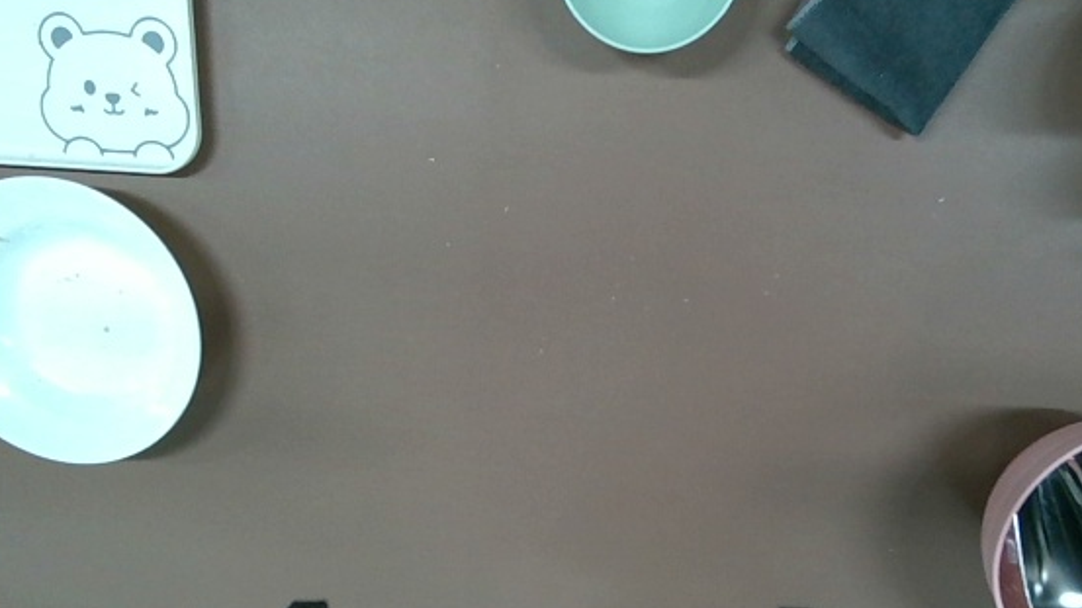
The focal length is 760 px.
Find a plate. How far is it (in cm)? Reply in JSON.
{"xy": [89, 325], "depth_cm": 60.9}
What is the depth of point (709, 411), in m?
0.592
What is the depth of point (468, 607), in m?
0.646
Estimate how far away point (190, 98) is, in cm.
56.1
